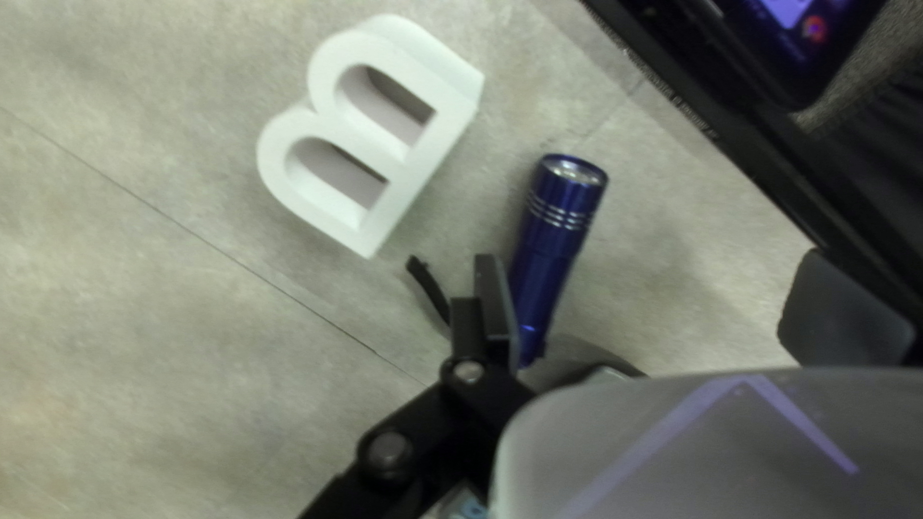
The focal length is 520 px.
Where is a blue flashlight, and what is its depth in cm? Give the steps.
Location: (553, 246)
Edge pixels: (515, 250), (569, 270)
Span in pixels = √((569 − 515)² + (270 − 250)²) = 58 px
Real span ≈ 2.2 cm
Distance = focal length × real span ÷ span in pixels = 520 × 2.2 ÷ 58 = 19.7 cm
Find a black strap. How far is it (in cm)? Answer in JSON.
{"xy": [428, 283], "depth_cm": 22.1}
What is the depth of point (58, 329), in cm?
26.4
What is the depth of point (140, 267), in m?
0.24
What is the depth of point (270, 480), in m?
0.31
